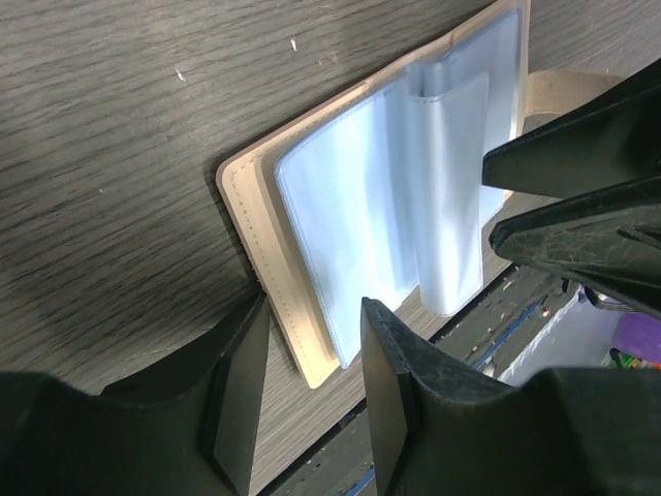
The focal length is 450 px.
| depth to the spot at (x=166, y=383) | 3 inches |
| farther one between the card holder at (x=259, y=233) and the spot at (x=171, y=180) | the card holder at (x=259, y=233) |
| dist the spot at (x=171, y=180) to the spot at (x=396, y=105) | 3 inches |
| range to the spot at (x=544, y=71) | 8 inches |
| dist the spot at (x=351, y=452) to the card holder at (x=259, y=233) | 6 inches |
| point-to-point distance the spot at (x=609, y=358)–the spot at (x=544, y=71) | 28 inches |
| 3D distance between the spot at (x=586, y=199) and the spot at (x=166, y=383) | 5 inches |
